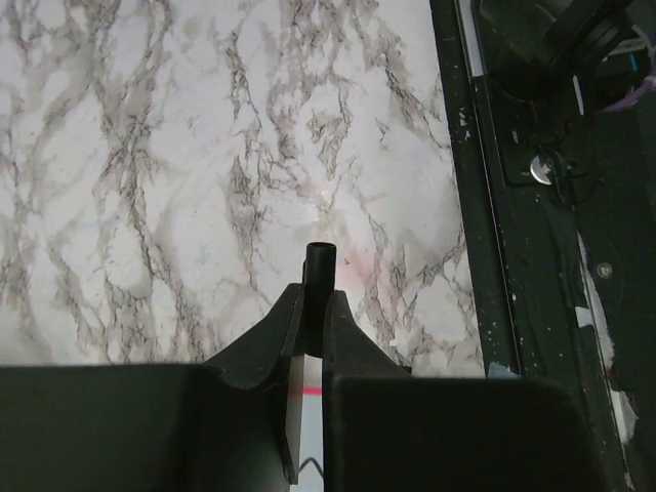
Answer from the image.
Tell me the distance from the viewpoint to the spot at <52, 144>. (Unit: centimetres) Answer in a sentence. The spot at <52, 144> has a depth from the camera of 44.5 cm.
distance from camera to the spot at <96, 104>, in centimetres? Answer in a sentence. The camera is separated from the spot at <96, 104> by 44.4 cm.
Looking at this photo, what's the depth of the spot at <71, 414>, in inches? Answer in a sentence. Relative to the camera, the spot at <71, 414> sits at a depth of 1.2 in.
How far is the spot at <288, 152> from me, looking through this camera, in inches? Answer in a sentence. The spot at <288, 152> is at a depth of 15.5 in.
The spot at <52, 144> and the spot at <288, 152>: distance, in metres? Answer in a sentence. The segment joining the spot at <52, 144> and the spot at <288, 152> has a length of 0.276 m.
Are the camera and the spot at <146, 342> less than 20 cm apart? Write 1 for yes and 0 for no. 0
